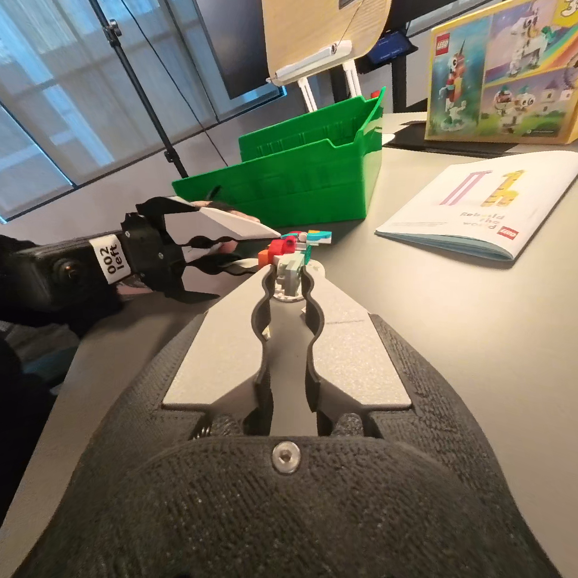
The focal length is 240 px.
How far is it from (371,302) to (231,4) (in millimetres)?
1543

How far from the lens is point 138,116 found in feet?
7.300

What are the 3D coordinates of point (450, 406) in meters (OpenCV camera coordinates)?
(0.042, 0.031, 0.063)

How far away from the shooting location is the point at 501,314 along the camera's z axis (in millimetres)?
165

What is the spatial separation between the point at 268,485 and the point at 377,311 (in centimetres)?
17.4

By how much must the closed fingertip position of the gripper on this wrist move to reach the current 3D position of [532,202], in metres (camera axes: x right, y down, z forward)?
(0.214, -0.063, 0.060)

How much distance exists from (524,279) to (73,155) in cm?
319.6

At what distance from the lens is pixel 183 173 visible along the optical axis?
2.942ft

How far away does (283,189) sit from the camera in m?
0.309

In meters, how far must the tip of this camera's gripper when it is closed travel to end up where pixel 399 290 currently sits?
0.111

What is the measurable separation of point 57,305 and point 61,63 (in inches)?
117.90

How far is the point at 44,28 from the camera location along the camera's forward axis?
5.924 feet

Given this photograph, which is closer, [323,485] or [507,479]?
[323,485]

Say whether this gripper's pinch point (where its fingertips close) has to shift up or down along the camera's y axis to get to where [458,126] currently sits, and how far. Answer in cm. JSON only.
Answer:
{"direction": "up", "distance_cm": 23.4}

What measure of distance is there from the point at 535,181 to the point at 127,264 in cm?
39.5

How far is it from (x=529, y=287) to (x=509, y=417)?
0.329ft

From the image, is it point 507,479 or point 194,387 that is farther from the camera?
point 507,479

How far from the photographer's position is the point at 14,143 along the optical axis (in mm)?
2058

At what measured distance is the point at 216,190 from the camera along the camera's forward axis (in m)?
0.335

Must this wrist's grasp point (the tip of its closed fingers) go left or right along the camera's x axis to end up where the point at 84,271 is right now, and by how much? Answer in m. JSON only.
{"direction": "left", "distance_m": 0.159}

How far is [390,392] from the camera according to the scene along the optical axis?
0.219 feet

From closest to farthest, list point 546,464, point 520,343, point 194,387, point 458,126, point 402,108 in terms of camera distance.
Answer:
point 194,387 → point 546,464 → point 520,343 → point 458,126 → point 402,108

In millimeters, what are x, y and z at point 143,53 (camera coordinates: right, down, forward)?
(-1217, -1965, 2023)

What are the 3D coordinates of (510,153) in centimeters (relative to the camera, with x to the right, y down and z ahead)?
(28.2, -17.3, 30.9)

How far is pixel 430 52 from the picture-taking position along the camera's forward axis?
353mm

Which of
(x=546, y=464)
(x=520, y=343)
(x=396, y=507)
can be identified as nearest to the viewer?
(x=396, y=507)
